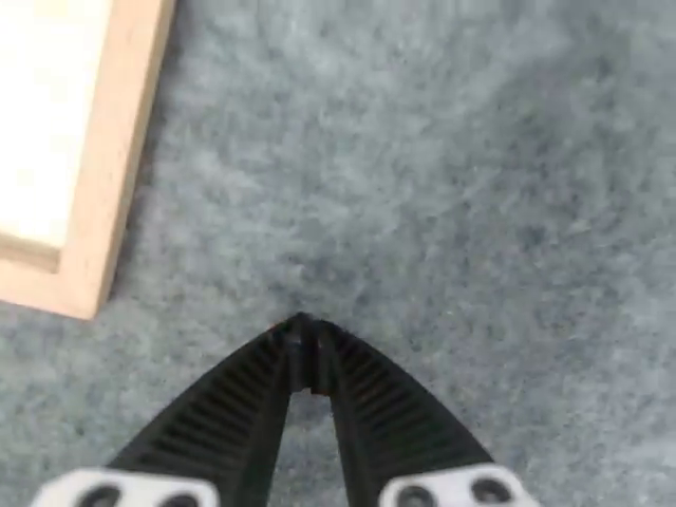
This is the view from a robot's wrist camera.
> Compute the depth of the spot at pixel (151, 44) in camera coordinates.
I'd estimate 9.5 cm.
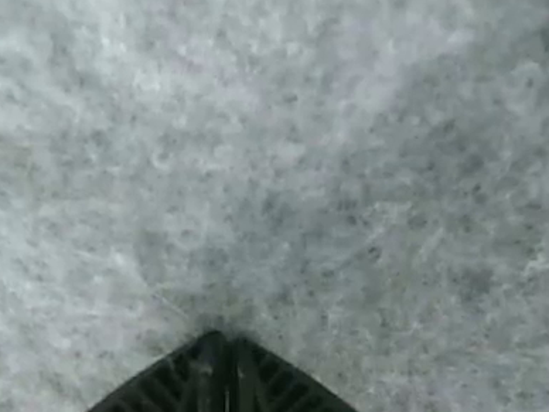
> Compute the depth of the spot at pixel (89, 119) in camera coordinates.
I'd estimate 10.8 cm.
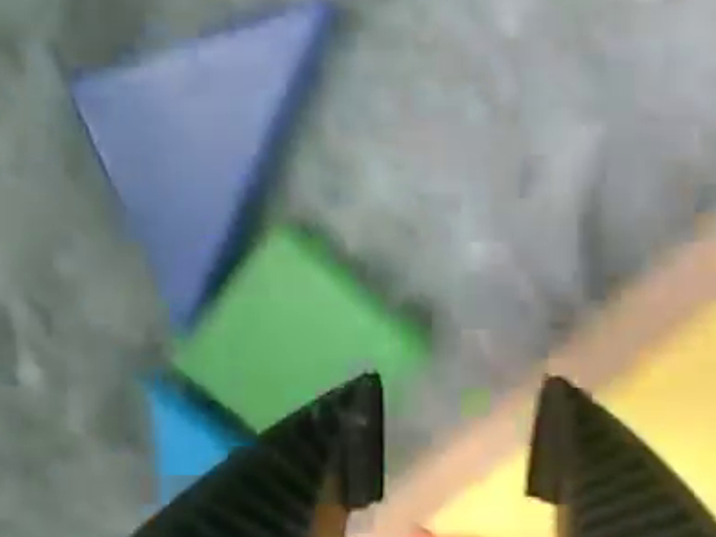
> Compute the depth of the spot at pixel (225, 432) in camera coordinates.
I'd estimate 16.5 cm.
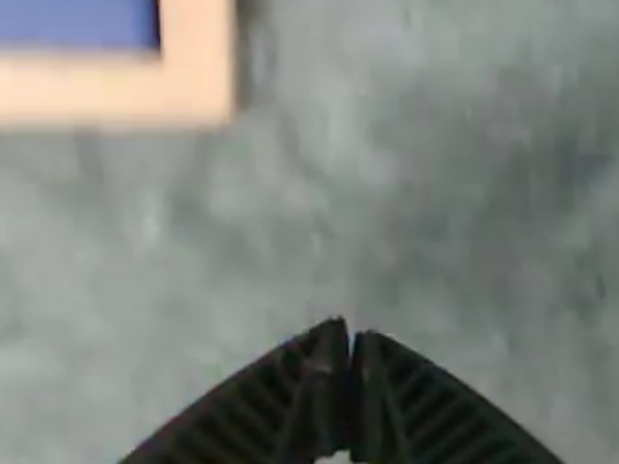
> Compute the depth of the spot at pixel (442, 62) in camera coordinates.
I'd estimate 12.8 cm.
